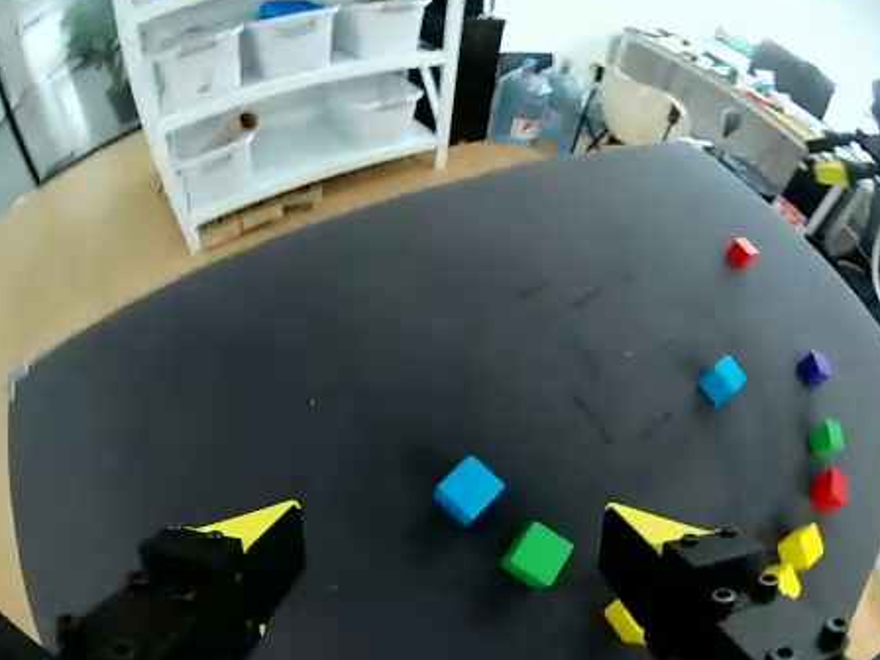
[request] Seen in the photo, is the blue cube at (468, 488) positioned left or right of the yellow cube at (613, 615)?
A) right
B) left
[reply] B)
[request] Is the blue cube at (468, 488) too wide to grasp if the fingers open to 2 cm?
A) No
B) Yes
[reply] B)
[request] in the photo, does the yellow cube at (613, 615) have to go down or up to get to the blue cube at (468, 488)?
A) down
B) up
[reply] B)
